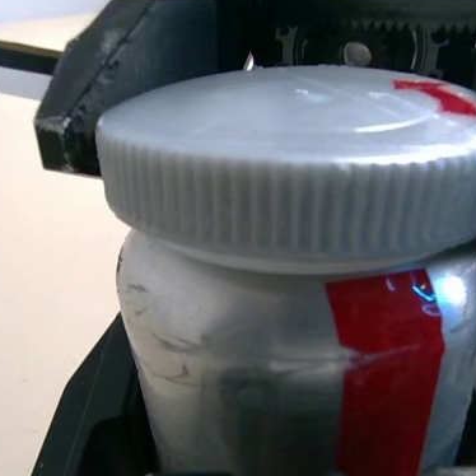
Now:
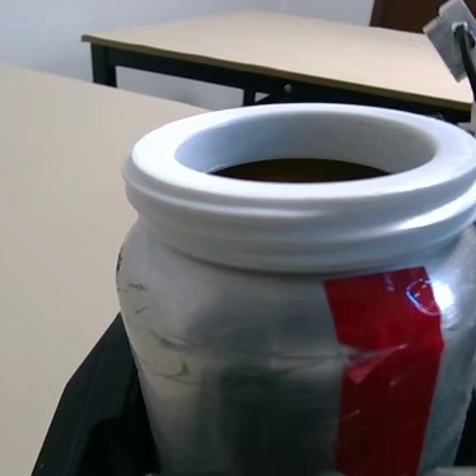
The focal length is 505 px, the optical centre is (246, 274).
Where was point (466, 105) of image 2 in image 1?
hidden
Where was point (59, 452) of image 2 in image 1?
on the gripper
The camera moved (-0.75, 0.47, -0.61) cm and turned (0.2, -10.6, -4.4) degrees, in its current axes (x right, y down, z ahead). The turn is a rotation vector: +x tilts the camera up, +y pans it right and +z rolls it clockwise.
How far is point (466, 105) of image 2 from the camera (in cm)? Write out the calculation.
Same point in image 1: hidden, so can't triangulate
Depth ≈ 93.0 cm
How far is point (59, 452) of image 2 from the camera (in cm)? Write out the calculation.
Same point in image 1: it moves with the camera, so can't triangulate
Depth ≈ 7.5 cm
